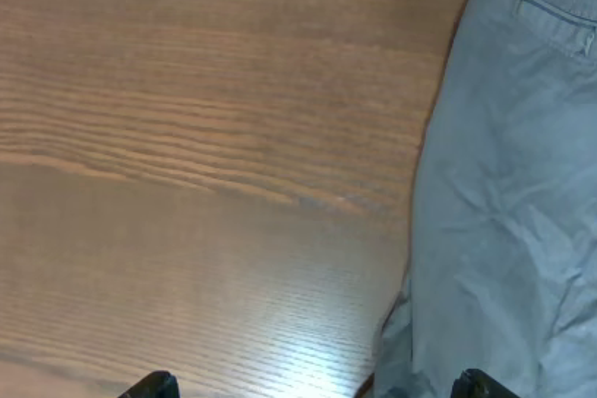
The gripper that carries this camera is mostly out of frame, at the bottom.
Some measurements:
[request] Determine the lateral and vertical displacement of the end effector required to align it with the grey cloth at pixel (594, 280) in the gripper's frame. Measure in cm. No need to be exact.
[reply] right by 23 centimeters and down by 14 centimeters
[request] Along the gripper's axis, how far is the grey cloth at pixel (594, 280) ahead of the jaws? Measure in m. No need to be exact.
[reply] 0.26 meters
